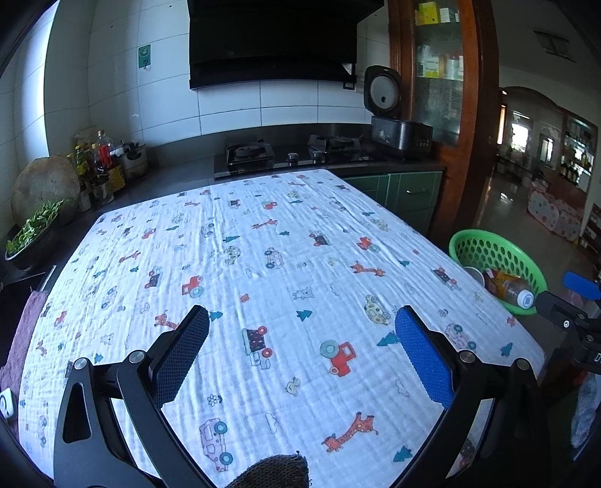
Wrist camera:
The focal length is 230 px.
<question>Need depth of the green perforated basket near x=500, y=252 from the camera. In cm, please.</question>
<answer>roughly 43.2 cm</answer>
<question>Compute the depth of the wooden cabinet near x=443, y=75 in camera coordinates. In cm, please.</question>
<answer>roughly 85.8 cm</answer>
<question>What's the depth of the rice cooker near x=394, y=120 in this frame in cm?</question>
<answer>roughly 93.3 cm</answer>
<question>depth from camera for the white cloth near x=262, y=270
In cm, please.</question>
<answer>roughly 33.5 cm</answer>
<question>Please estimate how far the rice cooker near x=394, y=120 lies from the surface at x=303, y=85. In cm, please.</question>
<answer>roughly 53.8 cm</answer>
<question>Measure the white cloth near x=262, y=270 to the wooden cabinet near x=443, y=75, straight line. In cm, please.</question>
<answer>roughly 139.1 cm</answer>
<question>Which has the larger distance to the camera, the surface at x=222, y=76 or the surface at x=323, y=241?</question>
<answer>the surface at x=222, y=76</answer>
